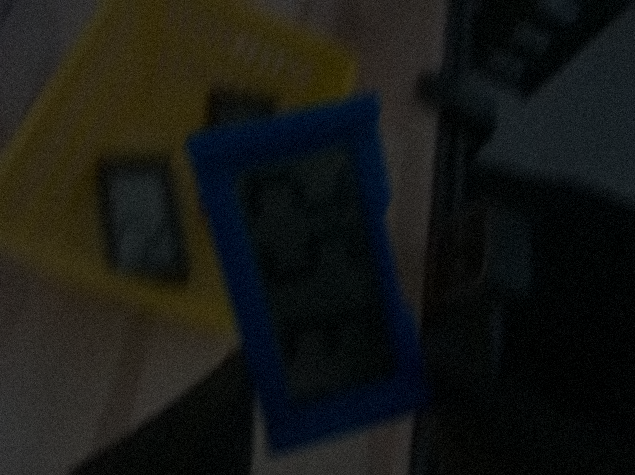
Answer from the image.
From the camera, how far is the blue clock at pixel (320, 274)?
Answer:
It's 92 mm away.
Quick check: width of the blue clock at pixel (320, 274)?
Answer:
Somewhere near 30 mm.
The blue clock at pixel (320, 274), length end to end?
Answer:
59 mm or so.
